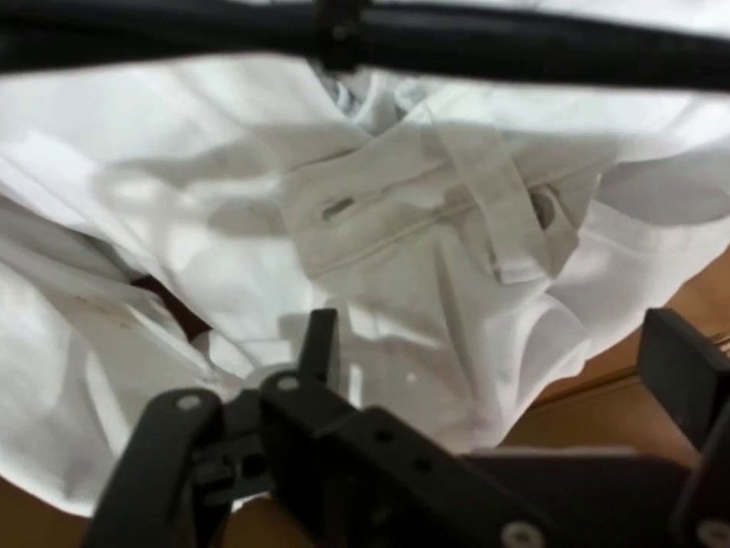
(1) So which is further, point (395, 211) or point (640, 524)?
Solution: Point (395, 211)
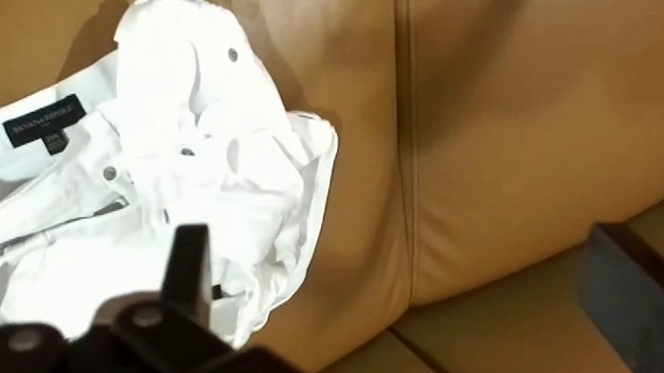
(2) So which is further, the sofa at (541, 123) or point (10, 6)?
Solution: The sofa at (541, 123)
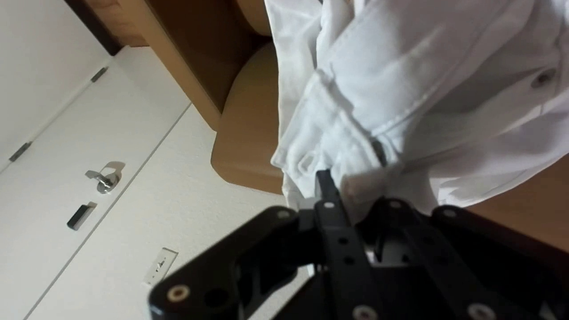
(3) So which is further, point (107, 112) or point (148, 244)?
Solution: Point (107, 112)
